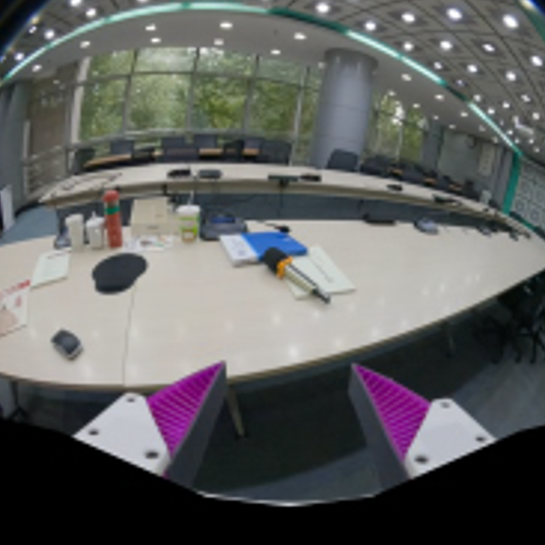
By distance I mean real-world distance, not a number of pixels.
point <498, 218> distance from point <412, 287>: 538 centimetres
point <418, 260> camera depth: 111 centimetres
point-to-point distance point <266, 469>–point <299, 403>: 43 centimetres
